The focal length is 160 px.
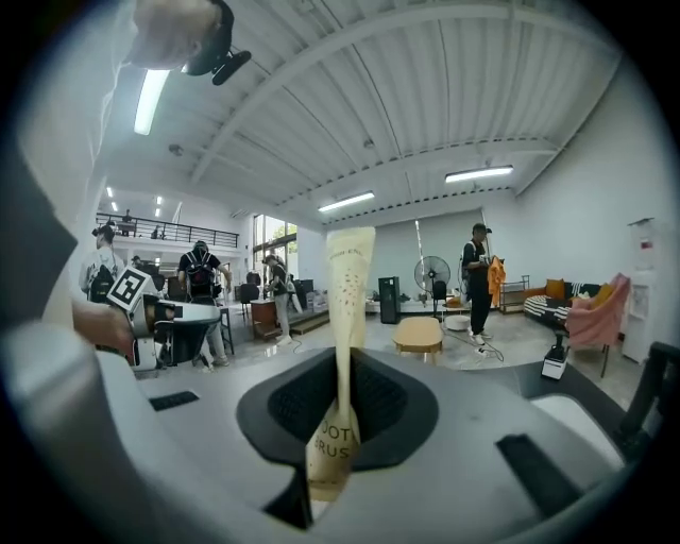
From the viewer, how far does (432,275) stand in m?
3.257

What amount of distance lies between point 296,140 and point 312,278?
4269mm

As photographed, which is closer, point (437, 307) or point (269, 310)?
point (269, 310)

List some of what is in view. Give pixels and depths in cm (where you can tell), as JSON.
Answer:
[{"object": "fan", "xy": [431, 270], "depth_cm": 327.9}, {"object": "packet", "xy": [347, 318]}, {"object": "wooden stool", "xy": [418, 336], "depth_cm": 152.2}, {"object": "standing person", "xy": [481, 279], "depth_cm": 185.5}]

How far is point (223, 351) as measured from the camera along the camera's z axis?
1.874 metres

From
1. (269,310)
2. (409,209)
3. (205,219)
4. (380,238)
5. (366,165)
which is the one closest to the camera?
(366,165)

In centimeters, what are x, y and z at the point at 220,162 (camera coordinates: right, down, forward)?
(-181.9, -160.0, 182.5)

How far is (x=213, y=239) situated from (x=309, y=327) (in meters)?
6.899

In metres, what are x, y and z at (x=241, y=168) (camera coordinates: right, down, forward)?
(-1.604, -1.612, 2.117)

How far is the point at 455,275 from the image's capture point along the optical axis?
11.963 ft

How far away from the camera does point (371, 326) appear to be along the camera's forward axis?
11.143 feet

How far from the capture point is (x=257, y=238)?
23.058 feet

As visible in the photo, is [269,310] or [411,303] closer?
[269,310]

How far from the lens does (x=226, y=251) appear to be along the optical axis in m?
7.033

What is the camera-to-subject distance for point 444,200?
11.836ft

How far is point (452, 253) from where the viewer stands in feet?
12.091

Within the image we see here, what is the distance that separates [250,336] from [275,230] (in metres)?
4.824

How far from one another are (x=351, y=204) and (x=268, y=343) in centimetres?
365.8
